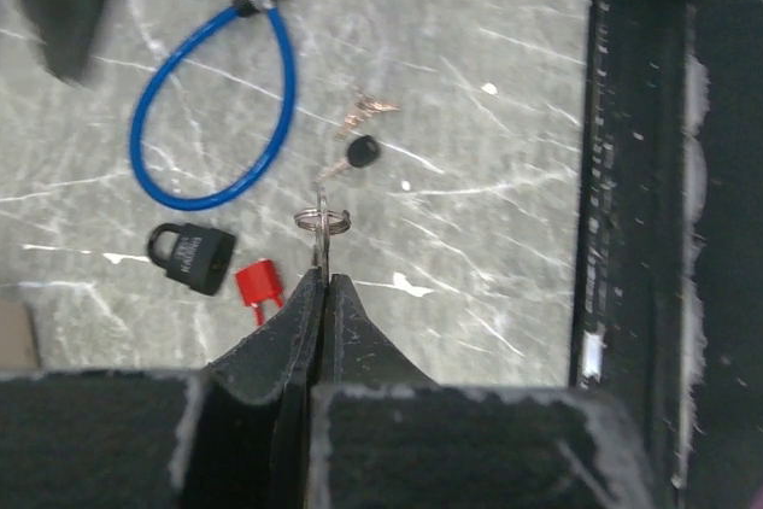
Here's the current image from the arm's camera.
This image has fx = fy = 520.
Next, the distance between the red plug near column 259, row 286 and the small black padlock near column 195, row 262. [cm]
6.3 cm
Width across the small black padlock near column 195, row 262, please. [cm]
5.0 cm
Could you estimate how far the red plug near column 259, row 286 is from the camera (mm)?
435 mm
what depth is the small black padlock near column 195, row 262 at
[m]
0.451 m
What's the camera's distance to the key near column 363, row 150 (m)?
0.451 m
